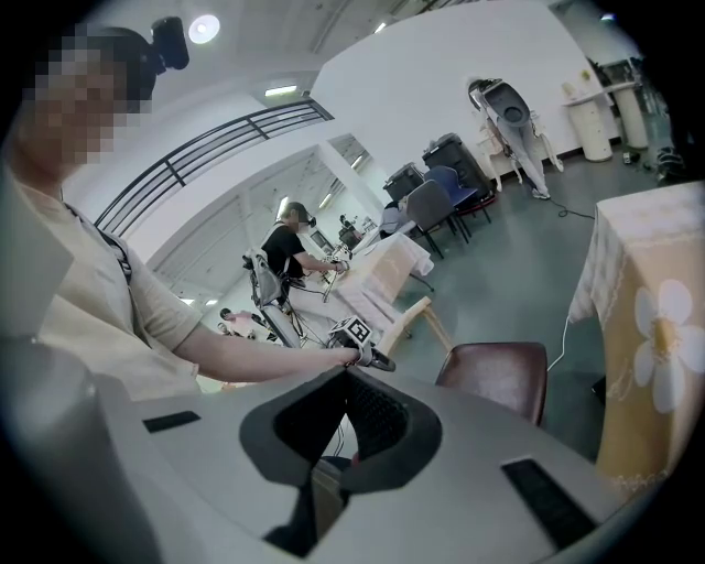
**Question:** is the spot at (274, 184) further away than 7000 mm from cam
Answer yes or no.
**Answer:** no

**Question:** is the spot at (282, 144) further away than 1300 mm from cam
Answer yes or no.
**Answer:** yes

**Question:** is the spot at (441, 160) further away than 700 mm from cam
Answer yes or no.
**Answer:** yes

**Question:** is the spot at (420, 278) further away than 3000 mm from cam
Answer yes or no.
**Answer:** no

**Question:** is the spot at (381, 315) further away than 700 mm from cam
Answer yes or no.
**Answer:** yes

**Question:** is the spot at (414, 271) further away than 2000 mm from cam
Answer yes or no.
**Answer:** no

